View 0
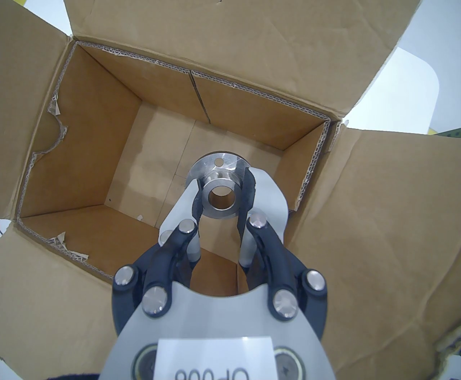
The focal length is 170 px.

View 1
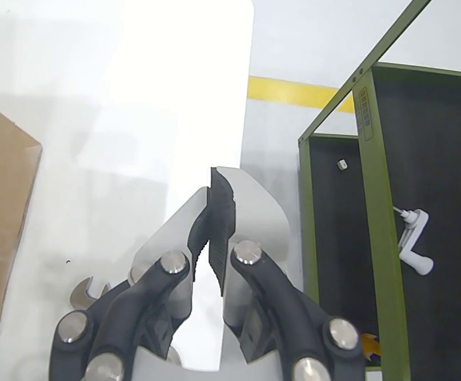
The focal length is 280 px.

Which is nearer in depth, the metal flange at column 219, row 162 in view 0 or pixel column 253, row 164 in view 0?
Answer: The metal flange at column 219, row 162 in view 0.
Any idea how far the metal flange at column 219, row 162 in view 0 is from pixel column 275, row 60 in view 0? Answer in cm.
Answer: ~9.6 cm.
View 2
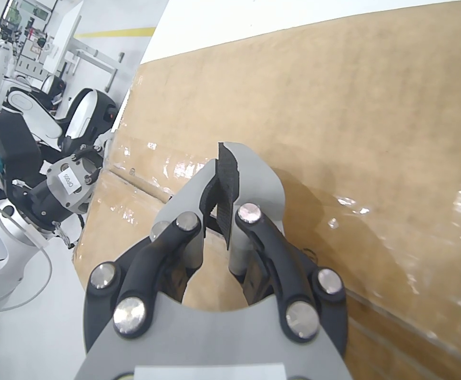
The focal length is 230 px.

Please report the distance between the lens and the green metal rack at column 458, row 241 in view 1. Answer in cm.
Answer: ~51.7 cm.
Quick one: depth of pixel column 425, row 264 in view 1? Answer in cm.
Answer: ~47.8 cm.
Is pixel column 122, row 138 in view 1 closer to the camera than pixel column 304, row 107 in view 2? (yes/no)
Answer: No.
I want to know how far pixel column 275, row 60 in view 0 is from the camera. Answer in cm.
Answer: ~13.6 cm.
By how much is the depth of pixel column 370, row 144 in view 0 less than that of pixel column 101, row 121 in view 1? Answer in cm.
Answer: 17.4 cm.
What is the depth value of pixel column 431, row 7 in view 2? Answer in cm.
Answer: ~7.3 cm.
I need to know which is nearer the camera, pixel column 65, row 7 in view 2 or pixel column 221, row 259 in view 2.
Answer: Pixel column 221, row 259 in view 2.
